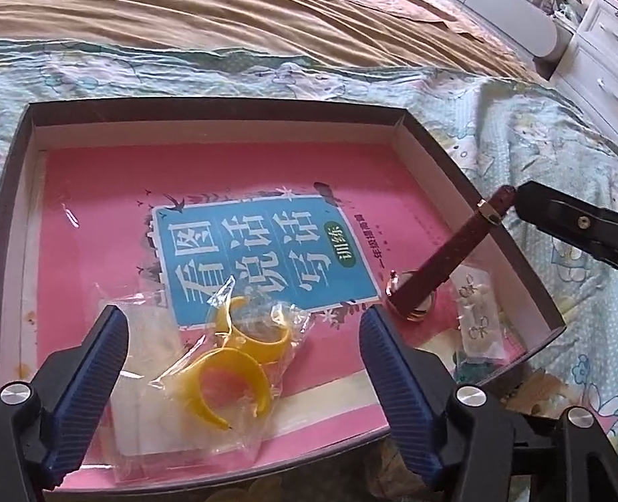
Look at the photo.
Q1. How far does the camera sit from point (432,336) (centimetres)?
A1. 23.5 centimetres

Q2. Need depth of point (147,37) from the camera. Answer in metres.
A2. 0.378 metres

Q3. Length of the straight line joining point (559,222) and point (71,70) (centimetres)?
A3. 37.9 centimetres

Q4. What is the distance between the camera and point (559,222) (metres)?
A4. 0.157 metres

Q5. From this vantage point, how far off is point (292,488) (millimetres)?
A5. 160 millimetres

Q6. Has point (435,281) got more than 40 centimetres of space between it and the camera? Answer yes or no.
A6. no

